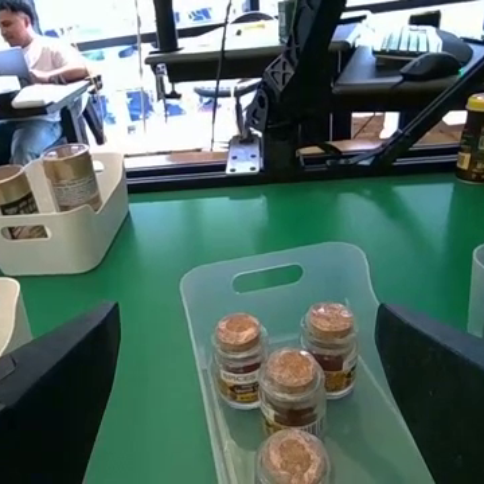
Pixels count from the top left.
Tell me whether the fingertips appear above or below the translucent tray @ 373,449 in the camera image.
above

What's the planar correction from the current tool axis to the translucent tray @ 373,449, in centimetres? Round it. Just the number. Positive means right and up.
(+10, -16)

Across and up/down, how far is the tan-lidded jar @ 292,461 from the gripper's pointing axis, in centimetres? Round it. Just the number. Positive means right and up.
(+4, -13)

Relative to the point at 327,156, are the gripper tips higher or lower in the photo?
lower

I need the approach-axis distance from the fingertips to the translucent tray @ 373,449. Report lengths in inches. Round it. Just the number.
5

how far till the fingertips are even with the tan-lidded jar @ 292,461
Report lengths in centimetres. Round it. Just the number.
8

